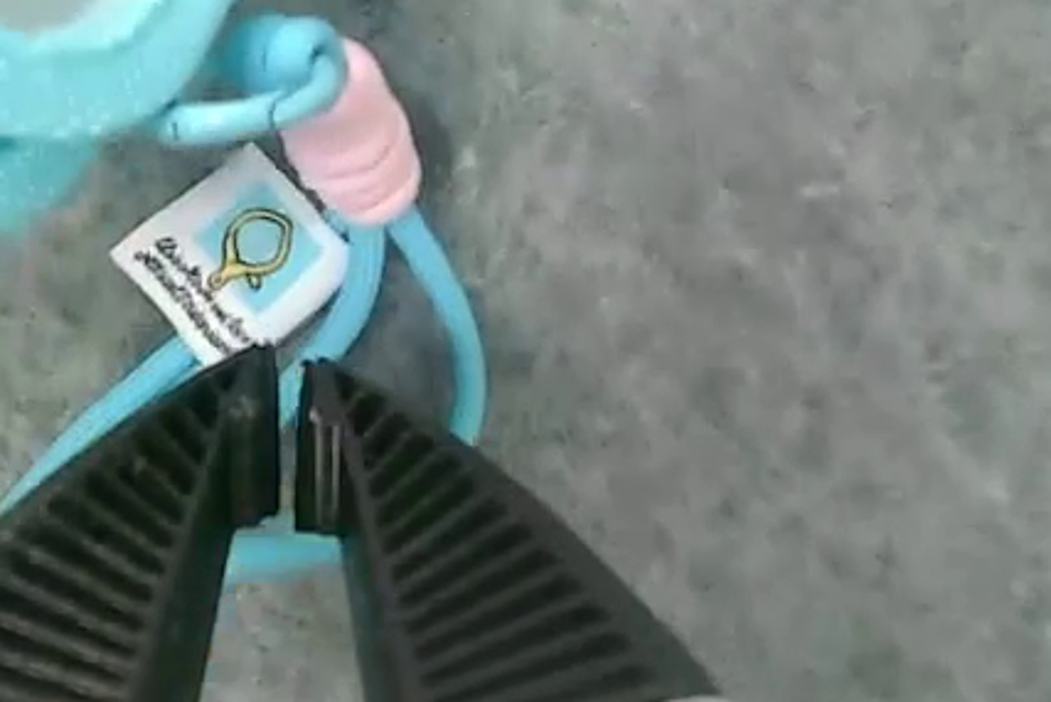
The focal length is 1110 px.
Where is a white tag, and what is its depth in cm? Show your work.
Pixel: (242, 259)
Edges: (183, 198), (294, 326)
Size in pixels = √((294 - 183)² + (326 - 198)²) = 169 px
Real size ≈ 2.7 cm
Distance from the camera = focal length · real size / size in pixels = 1110 · 2.7 / 169 = 17.7 cm
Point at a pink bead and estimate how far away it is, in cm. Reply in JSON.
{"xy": [372, 166], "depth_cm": 16.2}
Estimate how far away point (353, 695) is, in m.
0.173
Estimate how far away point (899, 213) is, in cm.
21.0
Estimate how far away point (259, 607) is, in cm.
17.2
